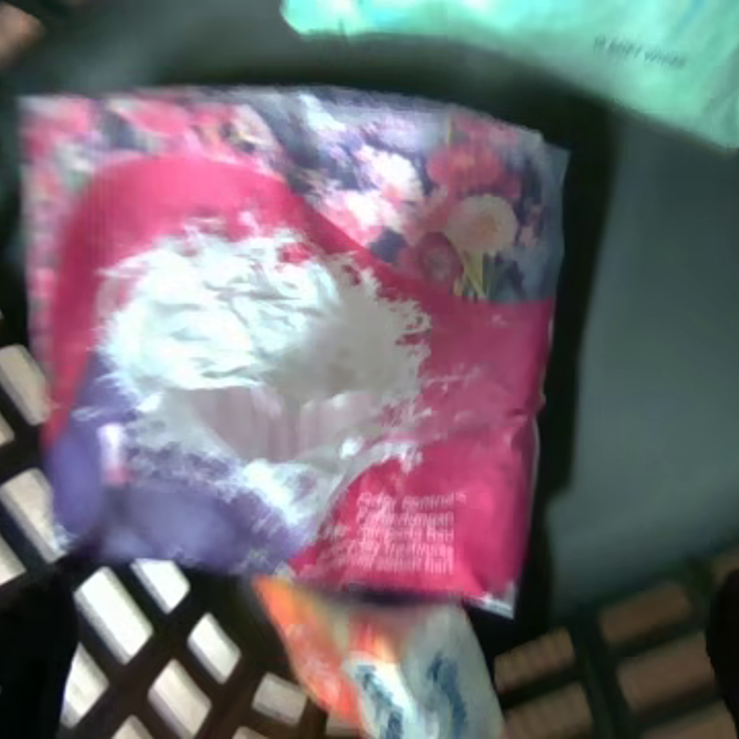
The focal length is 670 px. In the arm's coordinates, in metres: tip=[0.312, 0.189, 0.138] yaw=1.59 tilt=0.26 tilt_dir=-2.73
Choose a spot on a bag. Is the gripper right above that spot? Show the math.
Bag: at (680, 58)
Going straight down, the gripper lands at: (410, 457)
Gap right in the picture ≈ 0.059 m
Gap up in the picture ≈ 0.092 m
Picture right, in the arm's axes = (cos(yaw), sin(yaw)) = (cos(1.59), sin(1.59)) = (-0.019, 1.000)
Picture up, in the arm's axes = (-sin(yaw), cos(yaw)) = (-1.000, -0.019)
Move = gap right * picture right + gap up * picture up = 0.059 * (-0.019, 1.000) + 0.092 * (-1.000, -0.019) = (-0.093, 0.057) m
Goal = tip + move = (0.312, 0.189) + (-0.093, 0.057) = (0.219, 0.246) m
Distance to move = sqrt((-0.093)^2 + 0.057^2) = 0.109 m
Lined up (within 0.02 m)? 0.109 >= 0.02, so no
